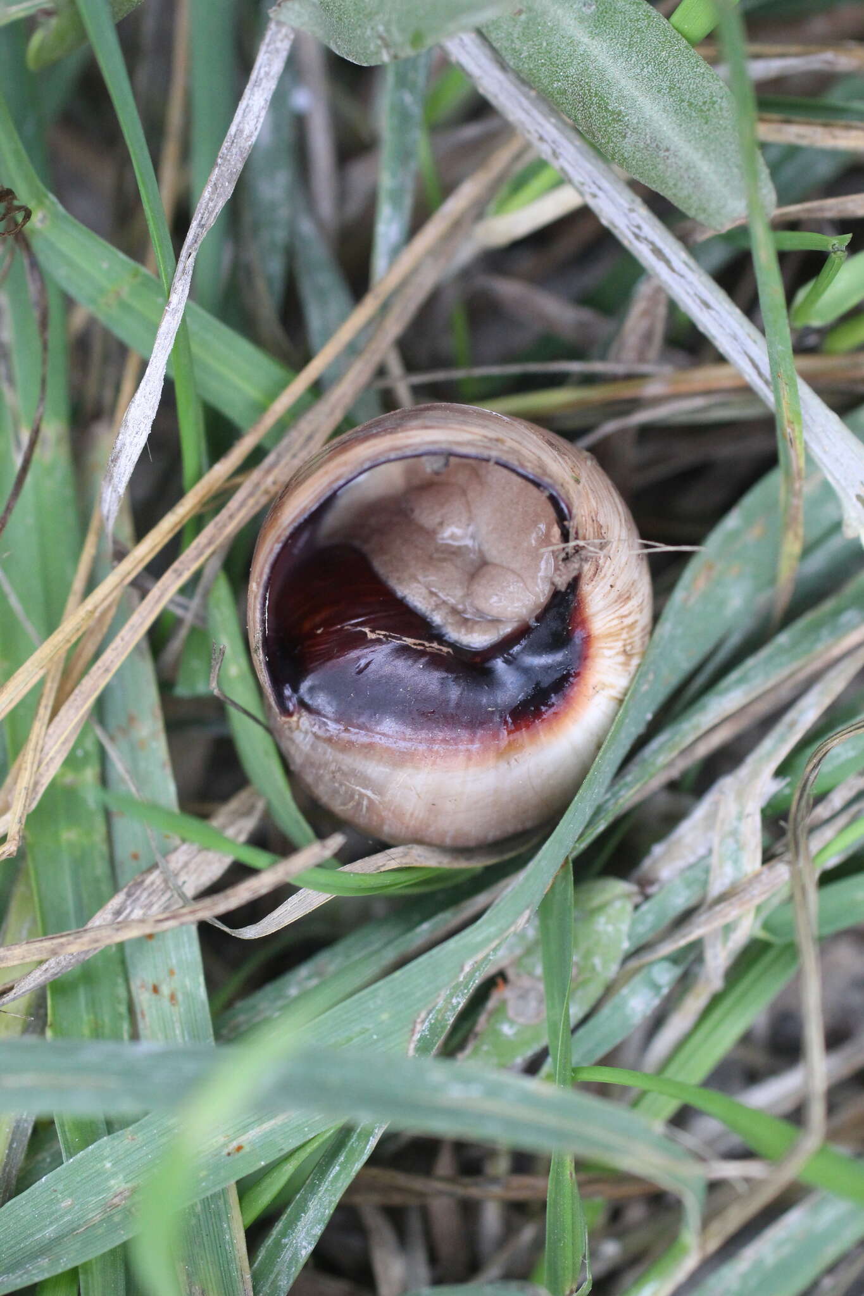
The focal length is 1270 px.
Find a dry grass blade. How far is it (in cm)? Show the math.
Position in the image: (188, 259)
Endpoints: (106, 524), (277, 22)
Apparent size = √((277 − 106)² + (524 − 22)²) = 530 px
Real size ≈ 4.1 cm
Distance = focal length × real size ÷ apparent size = 1270 × 4.1 ÷ 530 = 9.8 cm
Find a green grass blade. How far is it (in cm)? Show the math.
Position in the image: (164, 955)
Endpoints: (126, 599), (216, 1292)
Apparent size = √((216 − 126)² + (1292 − 599)²) = 699 px
Real size ≈ 5.6 cm
Distance = focal length × real size ÷ apparent size = 1270 × 5.6 ÷ 699 = 10.2 cm
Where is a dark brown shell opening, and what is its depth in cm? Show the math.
Position in the image: (404, 651)
Endpoints: (262, 619), (573, 687)
Apparent size = √((573 − 262)² + (687 − 619)²) = 318 px
Real size ≈ 2.5 cm
Distance = focal length × real size ÷ apparent size = 1270 × 2.5 ÷ 318 = 10.0 cm
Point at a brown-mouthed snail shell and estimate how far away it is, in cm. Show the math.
Position in the image: (447, 623)
Endpoints: (420, 840), (475, 409)
Apparent size = √((475 − 420)² + (840 − 409)²) = 434 px
Real size ≈ 3.4 cm
Distance = focal length × real size ÷ apparent size = 1270 × 3.4 ÷ 434 = 9.9 cm
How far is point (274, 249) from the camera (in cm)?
12.6
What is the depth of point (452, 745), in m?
0.097
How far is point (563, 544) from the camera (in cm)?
9.7
